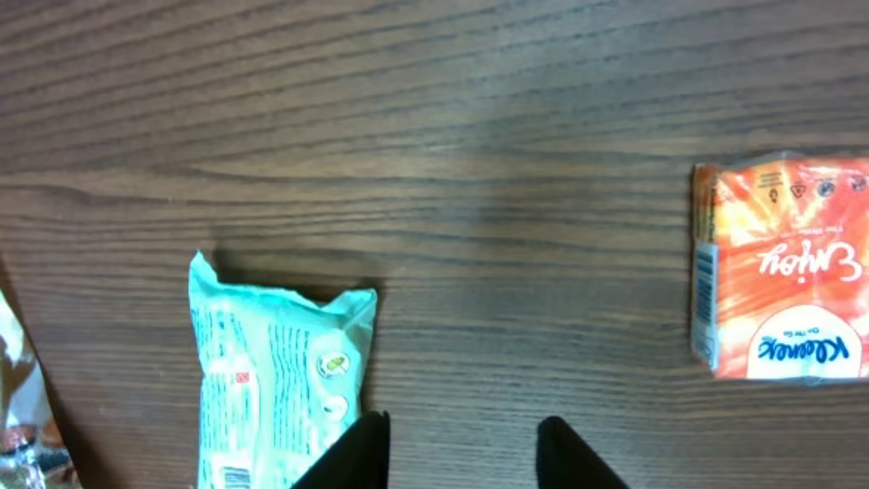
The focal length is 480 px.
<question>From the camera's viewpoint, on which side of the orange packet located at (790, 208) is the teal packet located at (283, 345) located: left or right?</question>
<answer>Left</answer>
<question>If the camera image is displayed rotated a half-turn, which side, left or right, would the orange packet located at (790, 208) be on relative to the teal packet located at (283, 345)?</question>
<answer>Left</answer>
